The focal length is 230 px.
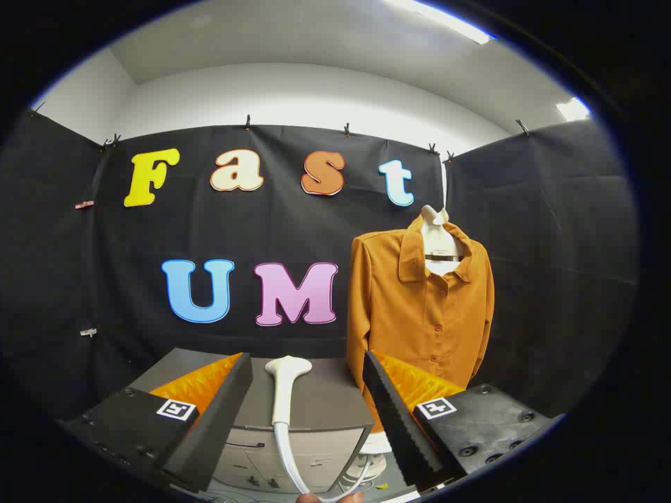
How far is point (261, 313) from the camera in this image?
88.9 cm

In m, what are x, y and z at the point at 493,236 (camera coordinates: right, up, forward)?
(0.768, 0.091, 0.917)

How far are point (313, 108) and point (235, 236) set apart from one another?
2.896 feet

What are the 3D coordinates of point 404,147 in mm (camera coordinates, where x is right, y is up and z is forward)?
(411, 683, 1155)

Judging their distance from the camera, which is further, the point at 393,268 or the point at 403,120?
the point at 403,120

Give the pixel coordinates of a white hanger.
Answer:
[436, 238]

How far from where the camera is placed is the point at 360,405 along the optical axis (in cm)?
37.4

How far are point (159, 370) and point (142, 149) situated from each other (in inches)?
42.48

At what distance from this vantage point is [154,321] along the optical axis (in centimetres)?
71.6

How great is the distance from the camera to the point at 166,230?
29.56 inches

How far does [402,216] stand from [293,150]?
65.0 cm

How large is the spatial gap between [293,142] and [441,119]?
1216mm

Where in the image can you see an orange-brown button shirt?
[420, 308]

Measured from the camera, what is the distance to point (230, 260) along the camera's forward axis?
854 mm

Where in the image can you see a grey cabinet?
(319, 402)

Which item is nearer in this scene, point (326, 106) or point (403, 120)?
point (326, 106)

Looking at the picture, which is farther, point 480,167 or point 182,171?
point 480,167

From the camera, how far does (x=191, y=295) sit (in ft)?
2.59

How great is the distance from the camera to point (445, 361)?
1.591 ft

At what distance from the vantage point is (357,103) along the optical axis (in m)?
1.10

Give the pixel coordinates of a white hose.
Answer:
(292, 469)
